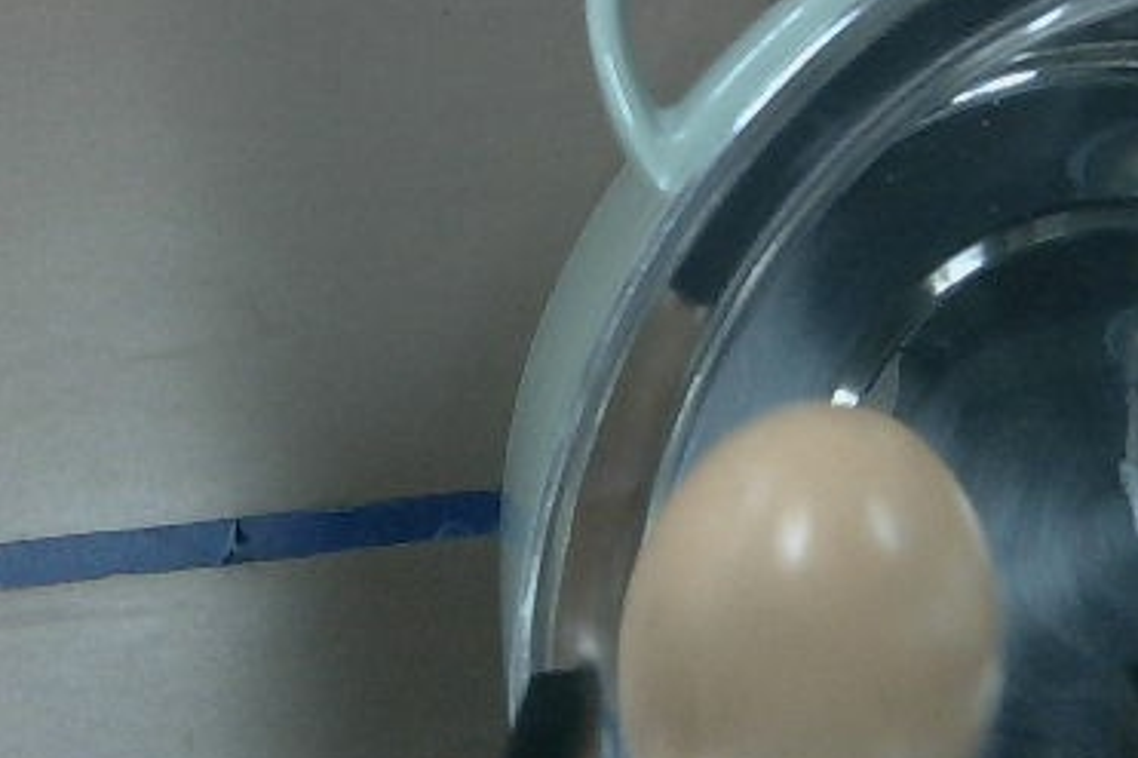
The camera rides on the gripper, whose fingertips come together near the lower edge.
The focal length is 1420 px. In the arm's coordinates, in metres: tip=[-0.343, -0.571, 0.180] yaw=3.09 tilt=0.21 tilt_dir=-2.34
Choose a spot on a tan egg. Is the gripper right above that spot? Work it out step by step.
Tan egg: at (811, 606)
Spot straight below the gripper: (778, 643)
Offset right in the picture ≈ 0.006 m
Offset up in the picture ≈ 0.005 m
Picture right, in the arm's axes = (cos(yaw), sin(yaw)) = (cos(3.09), sin(3.09)) = (-0.999, 0.052)
Picture up, in the arm's axes = (-sin(yaw), cos(yaw)) = (-0.052, -0.999)
Move = offset right × picture right + offset up × picture up = 0.006 × (-0.999, 0.052) + 0.005 × (-0.052, -0.999) = (-0.006, -0.005) m
Goal = tip + move = (-0.343, -0.571) + (-0.006, -0.005) = (-0.349, -0.576) m
Distance to move = √((-0.006)² + (-0.005)²) = 0.008 m
Lined up (within 0.02 m)? 0.008 < 0.02, so yes
